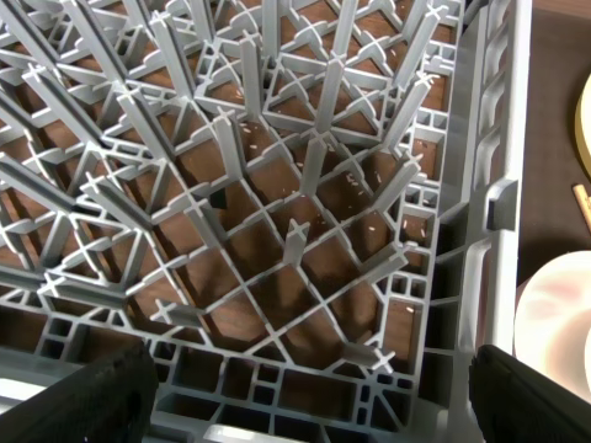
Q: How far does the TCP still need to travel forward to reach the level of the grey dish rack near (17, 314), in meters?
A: 0.137 m.
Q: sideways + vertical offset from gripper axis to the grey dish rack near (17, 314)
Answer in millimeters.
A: 195 mm left; 98 mm down.
